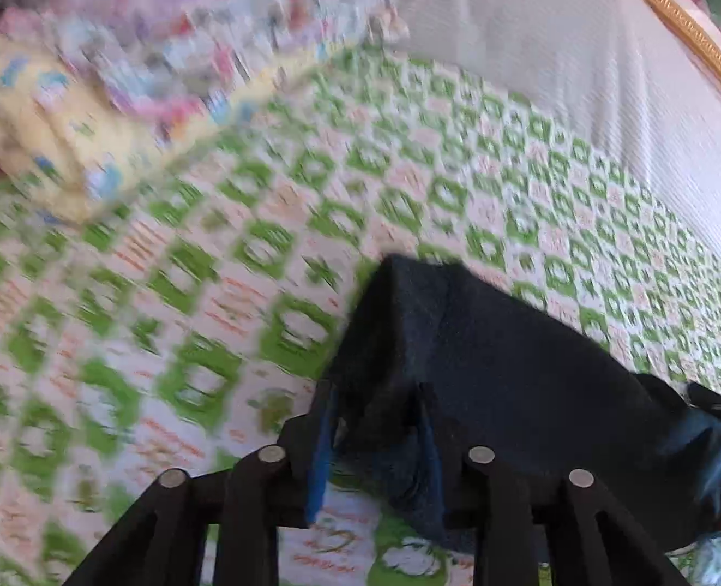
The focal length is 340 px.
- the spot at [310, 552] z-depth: 11 centimeters.
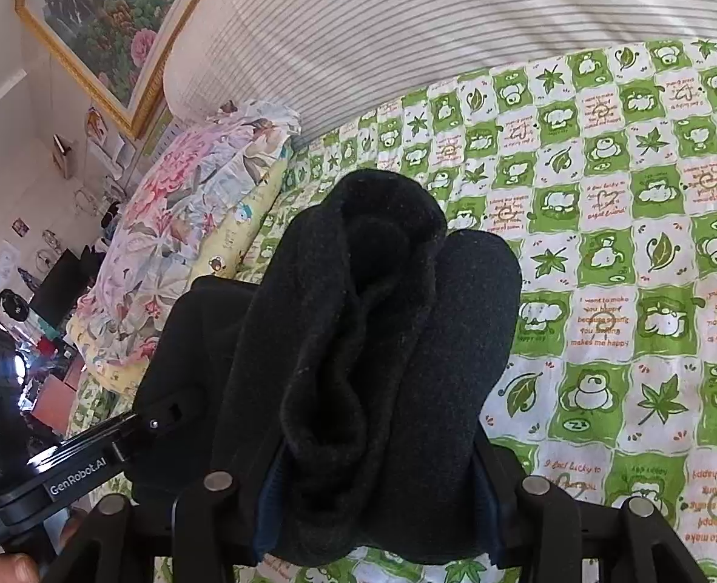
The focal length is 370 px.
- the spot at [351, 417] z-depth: 9 centimeters.
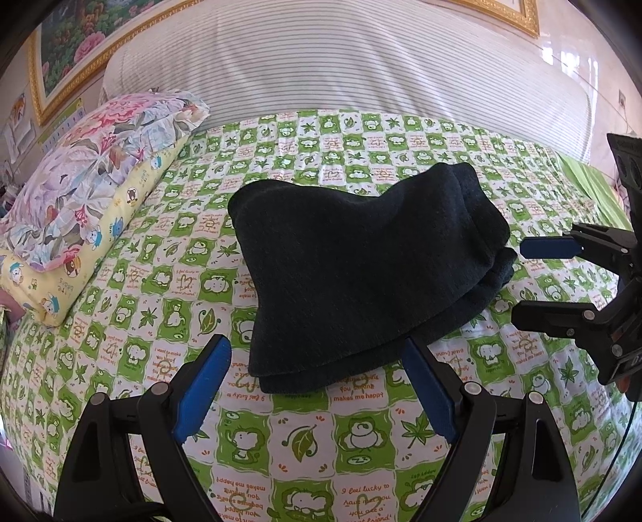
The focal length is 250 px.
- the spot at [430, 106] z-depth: 39 centimeters.
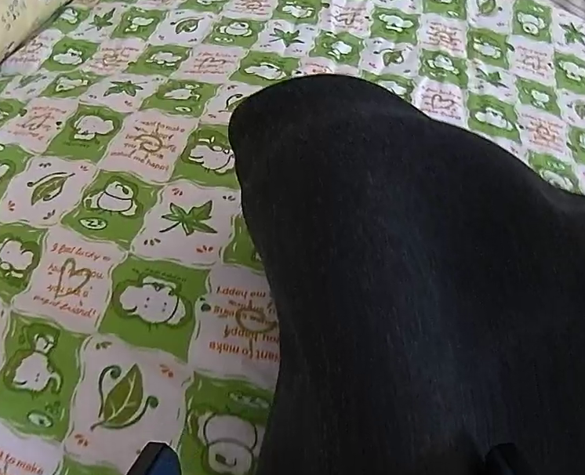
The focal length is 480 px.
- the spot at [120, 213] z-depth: 21 centimeters.
